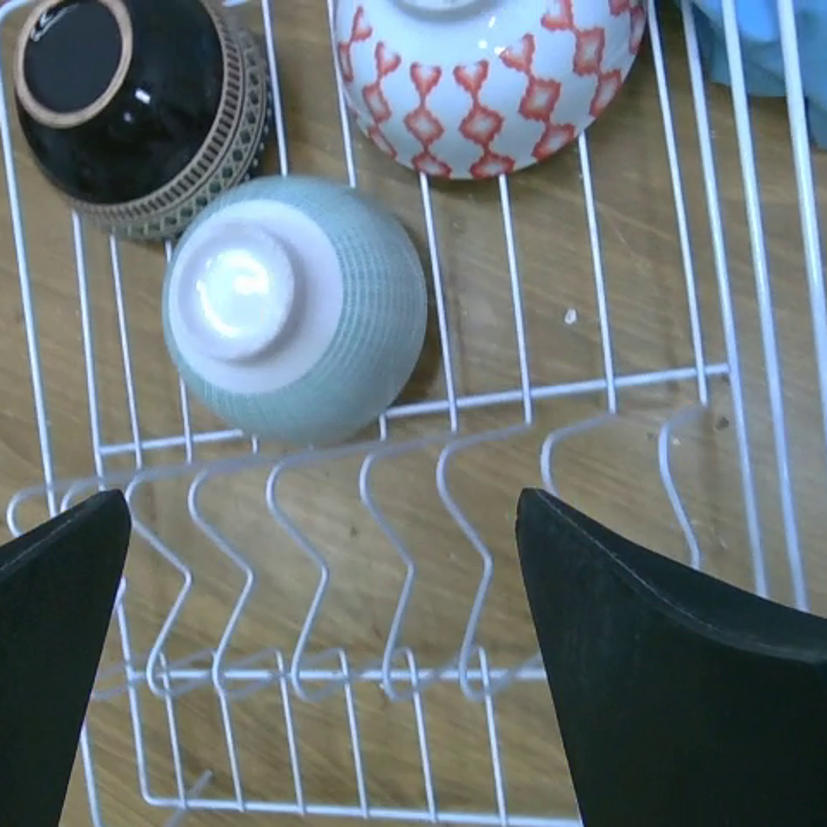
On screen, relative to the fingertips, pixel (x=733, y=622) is lower.
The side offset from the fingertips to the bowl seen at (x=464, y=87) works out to 0.046 metres to the right.
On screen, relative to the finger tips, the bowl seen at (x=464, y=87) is higher.
